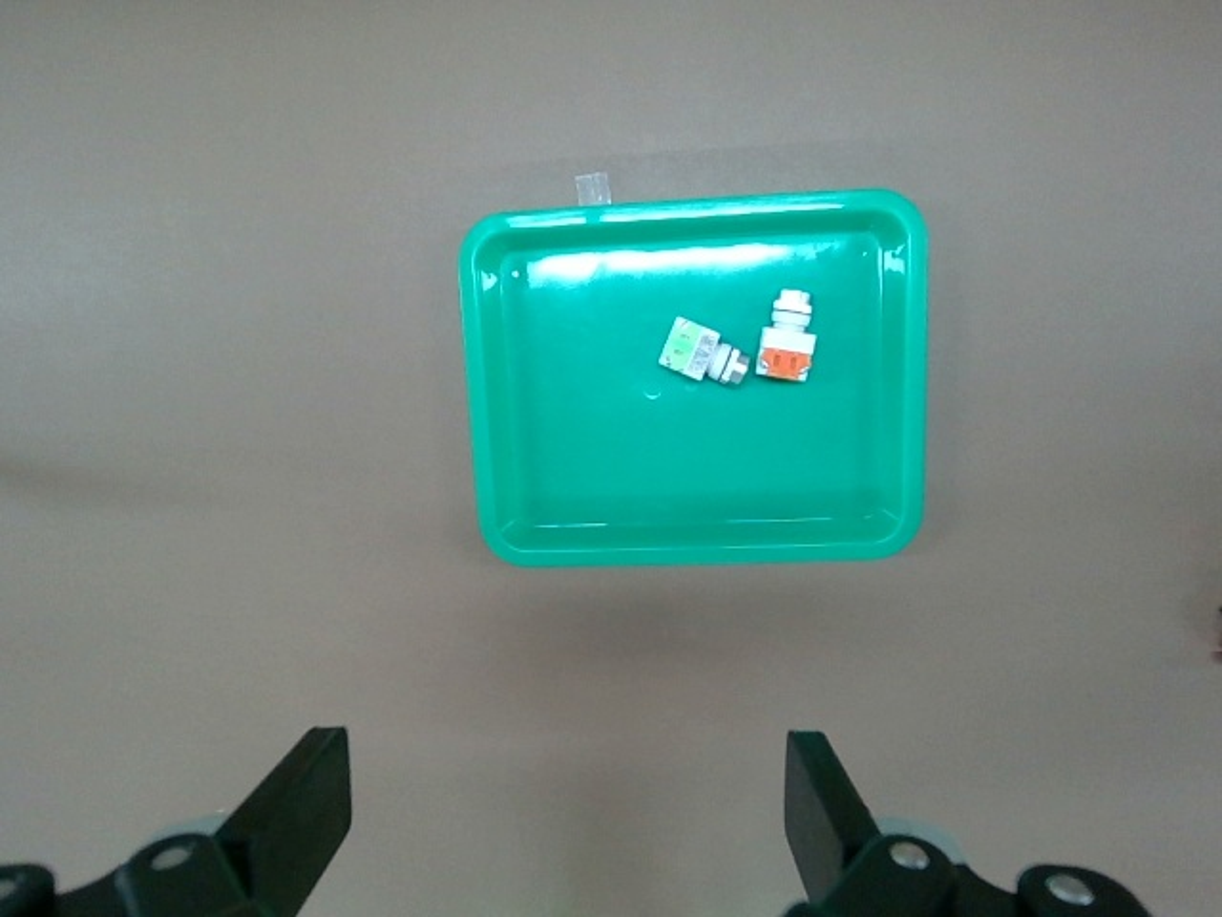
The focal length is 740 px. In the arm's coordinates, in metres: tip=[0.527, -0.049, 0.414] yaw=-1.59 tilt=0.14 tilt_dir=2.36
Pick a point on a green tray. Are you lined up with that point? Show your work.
Green tray: at (613, 459)
Going straight down, the gripper lands at: (657, 442)
Gap right in the image ≈ -0.034 m
Gap up in the image ≈ -0.013 m
Image right, in the arm's axes = (cos(yaw), sin(yaw)) = (cos(-1.59), sin(-1.59)) = (-0.019, -1.000)
Image up, in the arm's axes = (-sin(yaw), cos(yaw)) = (1.000, -0.019)
Move = gap right × image right + gap up × image up = -0.034 × (-0.019, -1.000) + (-0.013) × (1.000, -0.019) = (-0.012, 0.034) m
Target = tip + move = (0.527, -0.049) + (-0.012, 0.034) = (0.515, -0.015) m
Distance to move = √((-0.012)² + 0.034²) = 0.036 m
Lined up (within 0.02 m)? 0.036 ≥ 0.02, so no
